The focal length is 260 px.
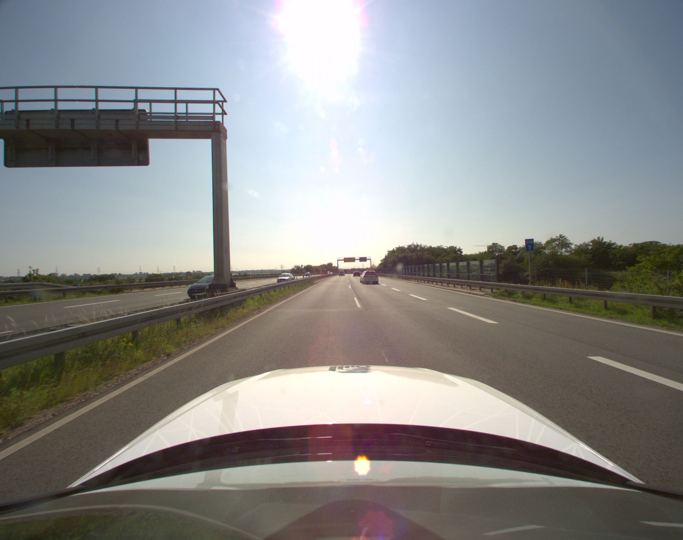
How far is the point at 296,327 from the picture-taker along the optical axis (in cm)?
685

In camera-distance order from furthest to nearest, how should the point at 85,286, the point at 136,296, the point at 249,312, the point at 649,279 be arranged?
the point at 85,286 → the point at 136,296 → the point at 649,279 → the point at 249,312

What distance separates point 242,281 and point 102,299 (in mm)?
28471

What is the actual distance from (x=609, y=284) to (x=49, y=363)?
16.5 meters

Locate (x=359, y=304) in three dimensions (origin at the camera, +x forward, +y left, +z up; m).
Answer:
(11.31, -0.56, -1.59)

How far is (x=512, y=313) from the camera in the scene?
8989mm

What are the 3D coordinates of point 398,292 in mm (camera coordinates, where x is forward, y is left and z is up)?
(17385, -3556, -1637)

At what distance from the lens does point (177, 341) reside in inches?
217

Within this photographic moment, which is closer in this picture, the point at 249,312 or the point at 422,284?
the point at 249,312

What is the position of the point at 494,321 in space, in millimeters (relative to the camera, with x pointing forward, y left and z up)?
(7492, -4334, -1522)

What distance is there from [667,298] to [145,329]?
12889mm

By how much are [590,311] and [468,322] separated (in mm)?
5202

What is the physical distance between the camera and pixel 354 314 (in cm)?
907

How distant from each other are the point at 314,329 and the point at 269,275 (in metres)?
62.1

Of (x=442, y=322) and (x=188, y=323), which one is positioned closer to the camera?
(x=188, y=323)

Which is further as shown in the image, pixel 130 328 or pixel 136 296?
pixel 136 296

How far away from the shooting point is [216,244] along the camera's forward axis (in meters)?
9.06

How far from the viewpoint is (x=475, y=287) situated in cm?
1910

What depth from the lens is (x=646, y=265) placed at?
33.3ft

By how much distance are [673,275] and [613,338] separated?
7.13m

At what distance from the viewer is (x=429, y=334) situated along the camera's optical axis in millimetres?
6054

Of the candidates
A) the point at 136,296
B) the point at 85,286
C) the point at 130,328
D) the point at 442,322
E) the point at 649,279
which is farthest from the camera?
the point at 85,286

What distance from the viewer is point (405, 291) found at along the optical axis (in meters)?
18.9
